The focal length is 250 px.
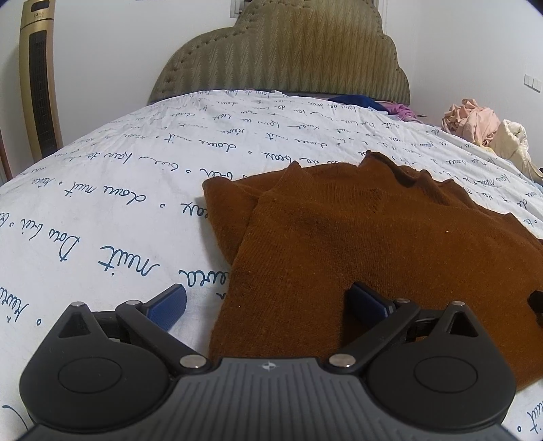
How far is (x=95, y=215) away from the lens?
171 millimetres

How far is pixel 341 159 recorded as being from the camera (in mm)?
321

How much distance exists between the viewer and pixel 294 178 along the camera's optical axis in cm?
22.8

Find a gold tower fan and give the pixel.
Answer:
[39, 77]

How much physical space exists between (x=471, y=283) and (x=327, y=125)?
1.362ft

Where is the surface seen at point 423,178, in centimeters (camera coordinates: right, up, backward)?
(19.9, 6.1, -27.9)

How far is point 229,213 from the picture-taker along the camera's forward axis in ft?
0.567

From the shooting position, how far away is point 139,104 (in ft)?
2.889

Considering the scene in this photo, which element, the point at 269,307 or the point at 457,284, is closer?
the point at 269,307

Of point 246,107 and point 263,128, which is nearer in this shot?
point 263,128

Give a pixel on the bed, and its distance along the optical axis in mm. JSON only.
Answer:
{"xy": [101, 203], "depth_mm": 184}

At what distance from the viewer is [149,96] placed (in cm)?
88.9

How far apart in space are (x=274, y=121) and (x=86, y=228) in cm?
34.9

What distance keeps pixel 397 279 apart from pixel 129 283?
164 mm

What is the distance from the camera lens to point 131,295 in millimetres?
128

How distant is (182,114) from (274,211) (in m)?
0.327

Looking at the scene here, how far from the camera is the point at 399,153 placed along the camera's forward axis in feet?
1.295

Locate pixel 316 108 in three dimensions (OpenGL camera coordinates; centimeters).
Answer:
(11.2, 27.0, -53.4)

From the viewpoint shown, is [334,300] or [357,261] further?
[357,261]
